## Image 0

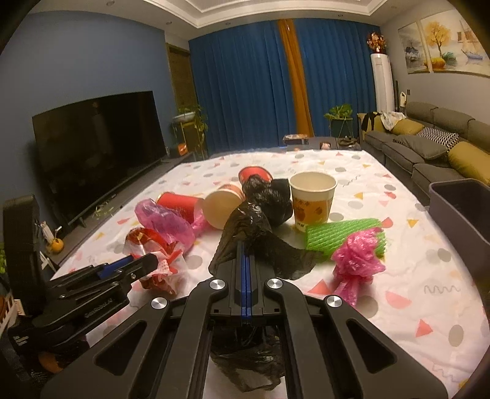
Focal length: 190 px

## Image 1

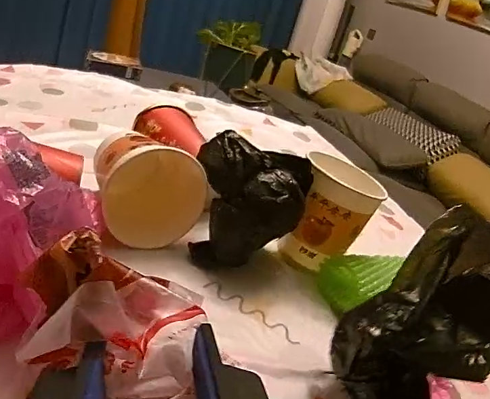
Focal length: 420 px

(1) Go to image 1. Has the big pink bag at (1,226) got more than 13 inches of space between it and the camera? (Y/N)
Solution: N.
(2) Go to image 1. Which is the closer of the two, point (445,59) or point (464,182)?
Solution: Point (464,182).
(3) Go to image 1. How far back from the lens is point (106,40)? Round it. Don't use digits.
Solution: One hundred nineteen inches.
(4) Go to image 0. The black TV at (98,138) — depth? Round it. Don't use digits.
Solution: Forty-seven inches.
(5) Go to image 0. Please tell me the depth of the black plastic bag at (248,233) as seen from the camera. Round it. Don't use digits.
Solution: Five inches.
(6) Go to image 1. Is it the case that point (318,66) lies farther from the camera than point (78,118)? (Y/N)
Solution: Y.
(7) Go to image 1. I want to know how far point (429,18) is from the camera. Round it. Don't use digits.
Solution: One hundred five inches.
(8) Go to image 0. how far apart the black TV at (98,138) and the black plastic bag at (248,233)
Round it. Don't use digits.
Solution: Sixty-seven inches.
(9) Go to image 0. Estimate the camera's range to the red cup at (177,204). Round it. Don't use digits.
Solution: Thirteen inches.
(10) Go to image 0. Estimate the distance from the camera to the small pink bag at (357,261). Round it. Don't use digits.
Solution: Six inches.
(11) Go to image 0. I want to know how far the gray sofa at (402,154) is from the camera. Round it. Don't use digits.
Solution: Fifty inches.
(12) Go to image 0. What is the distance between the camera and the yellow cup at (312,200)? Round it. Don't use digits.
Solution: Ten inches.
